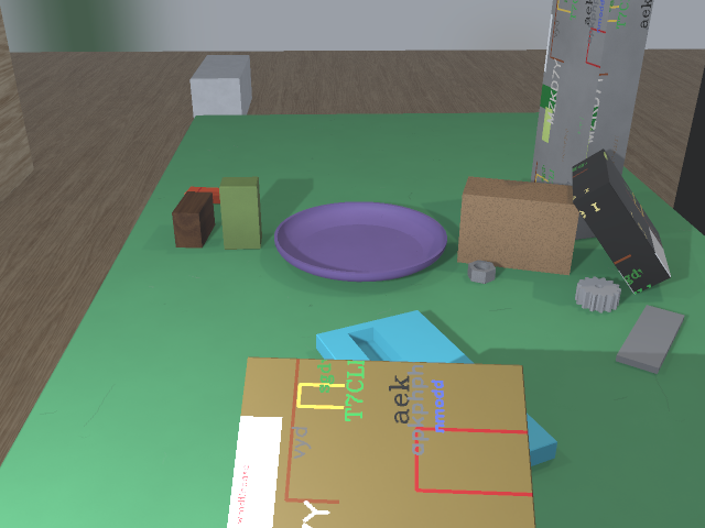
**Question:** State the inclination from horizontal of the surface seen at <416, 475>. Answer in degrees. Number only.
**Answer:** 34

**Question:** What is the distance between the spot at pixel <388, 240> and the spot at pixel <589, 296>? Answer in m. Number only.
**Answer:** 0.18

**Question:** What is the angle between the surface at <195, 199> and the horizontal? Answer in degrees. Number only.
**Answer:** 0

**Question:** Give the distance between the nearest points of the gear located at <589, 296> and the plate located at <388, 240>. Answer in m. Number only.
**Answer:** 0.11

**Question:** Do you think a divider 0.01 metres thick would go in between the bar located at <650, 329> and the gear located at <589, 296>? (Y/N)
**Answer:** Y.

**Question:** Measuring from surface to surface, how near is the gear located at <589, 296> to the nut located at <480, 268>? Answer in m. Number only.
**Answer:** 0.06

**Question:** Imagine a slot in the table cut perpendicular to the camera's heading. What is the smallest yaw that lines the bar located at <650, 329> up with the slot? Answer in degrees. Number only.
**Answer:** 56

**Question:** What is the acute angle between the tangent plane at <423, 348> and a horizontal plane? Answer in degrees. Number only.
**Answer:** 0

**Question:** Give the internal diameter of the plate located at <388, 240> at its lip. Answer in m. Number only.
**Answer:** 0.14

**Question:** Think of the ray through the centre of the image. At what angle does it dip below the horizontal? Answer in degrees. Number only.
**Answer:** 27

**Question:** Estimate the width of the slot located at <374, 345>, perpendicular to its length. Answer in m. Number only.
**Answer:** 0.02

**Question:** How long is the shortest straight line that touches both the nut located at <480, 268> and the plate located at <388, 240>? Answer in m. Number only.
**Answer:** 0.02

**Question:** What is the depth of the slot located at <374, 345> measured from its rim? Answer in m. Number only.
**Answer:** 0.01

